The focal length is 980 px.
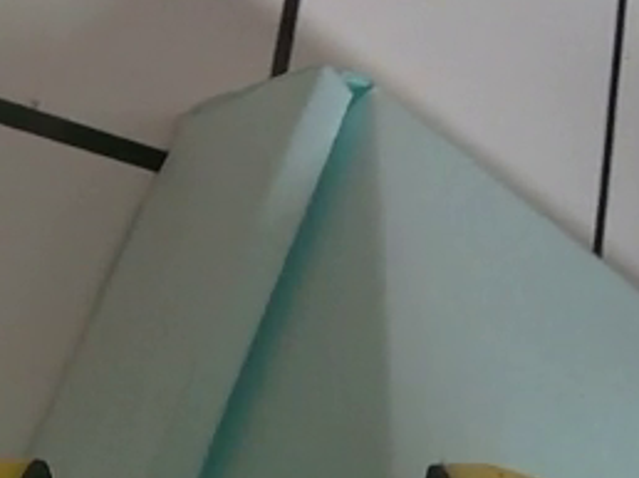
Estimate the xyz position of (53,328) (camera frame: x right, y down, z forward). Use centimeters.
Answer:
(-4.1, 1.4, 15.1)

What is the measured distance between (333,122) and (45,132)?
0.148 ft

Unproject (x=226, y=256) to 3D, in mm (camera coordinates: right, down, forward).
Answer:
(-13, 2, 137)

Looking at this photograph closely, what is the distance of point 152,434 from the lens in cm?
12.8

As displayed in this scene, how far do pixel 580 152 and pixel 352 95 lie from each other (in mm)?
103

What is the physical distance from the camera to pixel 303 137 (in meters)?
0.14

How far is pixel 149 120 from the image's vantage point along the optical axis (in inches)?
6.37

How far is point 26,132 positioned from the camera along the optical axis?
5.81 inches

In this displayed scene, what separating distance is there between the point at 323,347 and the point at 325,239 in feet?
0.05

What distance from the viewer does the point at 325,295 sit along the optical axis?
137 mm

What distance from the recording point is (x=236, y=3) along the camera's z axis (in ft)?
0.57

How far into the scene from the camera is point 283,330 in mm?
135

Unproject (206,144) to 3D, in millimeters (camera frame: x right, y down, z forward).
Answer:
(-18, -15, 157)

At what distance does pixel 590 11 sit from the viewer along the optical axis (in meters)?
0.24

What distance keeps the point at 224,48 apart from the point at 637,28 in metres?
0.13

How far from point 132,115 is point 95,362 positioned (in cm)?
4.1

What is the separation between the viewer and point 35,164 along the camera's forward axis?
0.15 meters

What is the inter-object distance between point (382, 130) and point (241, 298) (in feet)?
0.12
